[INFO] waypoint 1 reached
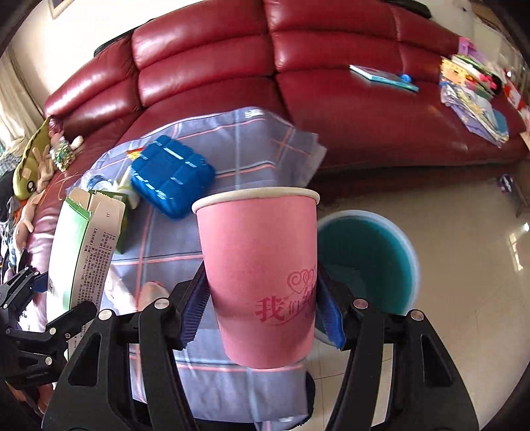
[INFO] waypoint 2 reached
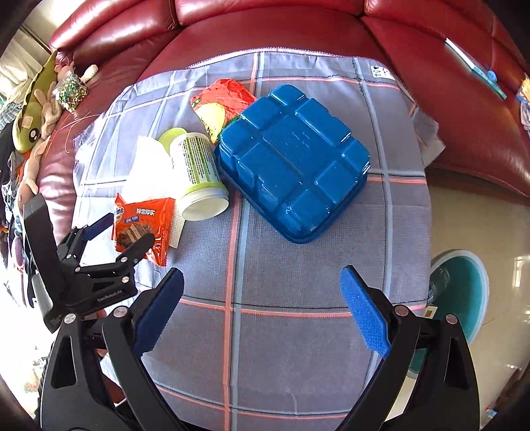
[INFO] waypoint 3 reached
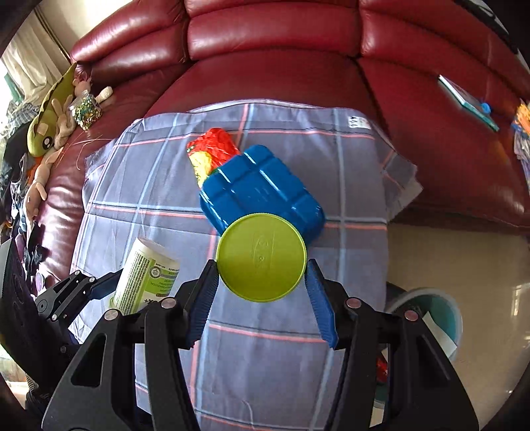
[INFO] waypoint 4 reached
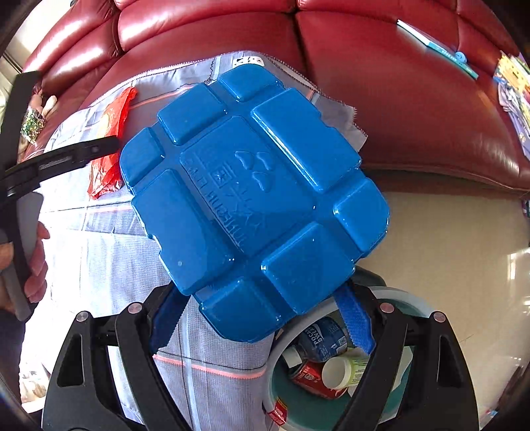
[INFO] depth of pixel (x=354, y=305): 78 mm.
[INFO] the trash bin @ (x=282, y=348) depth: 181 mm.
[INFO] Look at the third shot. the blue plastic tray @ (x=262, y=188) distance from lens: 221 mm.
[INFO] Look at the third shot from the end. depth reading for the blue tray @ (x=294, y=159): 161 mm.
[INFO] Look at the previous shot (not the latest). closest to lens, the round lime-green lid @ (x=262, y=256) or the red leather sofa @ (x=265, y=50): The round lime-green lid.
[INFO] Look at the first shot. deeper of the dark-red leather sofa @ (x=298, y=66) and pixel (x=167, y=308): The dark-red leather sofa @ (x=298, y=66).
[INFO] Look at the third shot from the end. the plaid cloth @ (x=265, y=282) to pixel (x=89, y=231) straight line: 235 mm.
